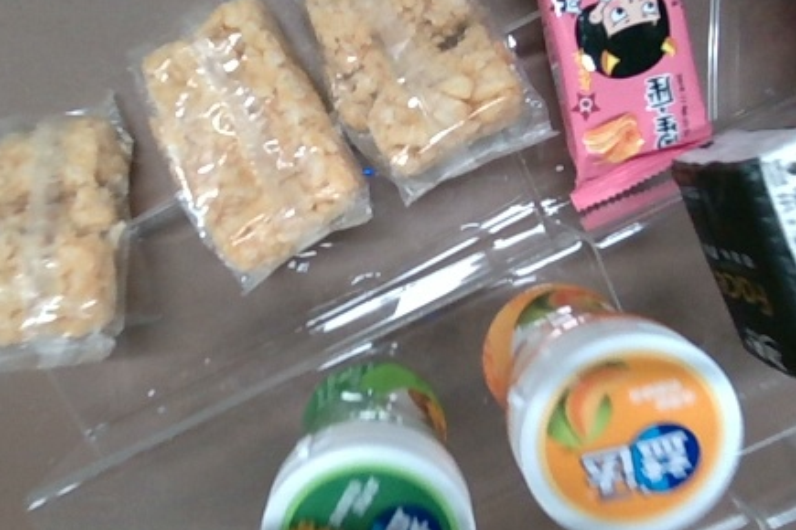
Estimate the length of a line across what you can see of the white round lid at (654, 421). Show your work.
Physical span ≈ 5.4 cm
Edges: (520, 466), (735, 394)
Span in the image = sqrt((735 - 520)^2 + (466 - 394)^2) = 227 px
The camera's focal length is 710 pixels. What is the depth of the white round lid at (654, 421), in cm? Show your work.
Distance = focal length * physical span / span in the image = 710 * 5.4 / 227 = 16.9 cm
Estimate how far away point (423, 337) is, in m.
0.334
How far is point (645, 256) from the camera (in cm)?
32.6
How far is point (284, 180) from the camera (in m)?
0.282
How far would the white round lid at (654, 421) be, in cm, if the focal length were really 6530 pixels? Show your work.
Distance = focal length * physical span / span in the image = 6530 * 5.4 / 227 = 155.3 cm
